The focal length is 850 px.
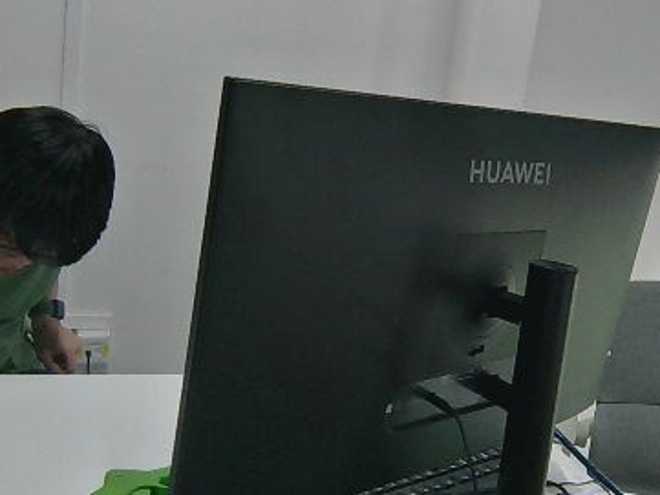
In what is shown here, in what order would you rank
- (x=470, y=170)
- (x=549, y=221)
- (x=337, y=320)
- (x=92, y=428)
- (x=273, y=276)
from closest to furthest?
1. (x=273, y=276)
2. (x=337, y=320)
3. (x=470, y=170)
4. (x=549, y=221)
5. (x=92, y=428)

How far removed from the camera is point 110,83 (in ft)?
7.435

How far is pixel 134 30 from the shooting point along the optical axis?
2253mm

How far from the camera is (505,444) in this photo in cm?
67.6

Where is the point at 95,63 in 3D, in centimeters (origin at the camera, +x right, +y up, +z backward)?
(-59.5, 47.3, -224.3)

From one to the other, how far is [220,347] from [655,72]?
1.669 meters

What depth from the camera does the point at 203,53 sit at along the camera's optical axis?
7.603 ft

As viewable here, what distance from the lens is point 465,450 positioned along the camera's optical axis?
746 millimetres

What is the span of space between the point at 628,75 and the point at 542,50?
239 millimetres

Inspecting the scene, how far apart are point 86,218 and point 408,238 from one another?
2.012 ft

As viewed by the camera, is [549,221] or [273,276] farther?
[549,221]

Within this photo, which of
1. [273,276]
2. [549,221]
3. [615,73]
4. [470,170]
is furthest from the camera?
[615,73]

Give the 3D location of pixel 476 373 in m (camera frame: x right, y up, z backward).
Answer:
(0.127, -0.110, -0.726)

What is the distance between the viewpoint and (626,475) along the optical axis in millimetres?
1598

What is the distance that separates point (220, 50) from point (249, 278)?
6.143 feet

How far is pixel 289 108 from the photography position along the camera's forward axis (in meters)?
0.531

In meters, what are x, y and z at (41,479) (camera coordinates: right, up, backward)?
(-0.299, -0.242, -0.908)

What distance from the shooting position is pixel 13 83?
220.8 centimetres

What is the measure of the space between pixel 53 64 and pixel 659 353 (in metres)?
1.618

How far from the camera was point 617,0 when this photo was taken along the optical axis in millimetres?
1851

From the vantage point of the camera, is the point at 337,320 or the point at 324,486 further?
the point at 324,486

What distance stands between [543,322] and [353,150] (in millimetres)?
205

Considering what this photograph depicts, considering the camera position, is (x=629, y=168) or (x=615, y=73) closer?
(x=629, y=168)
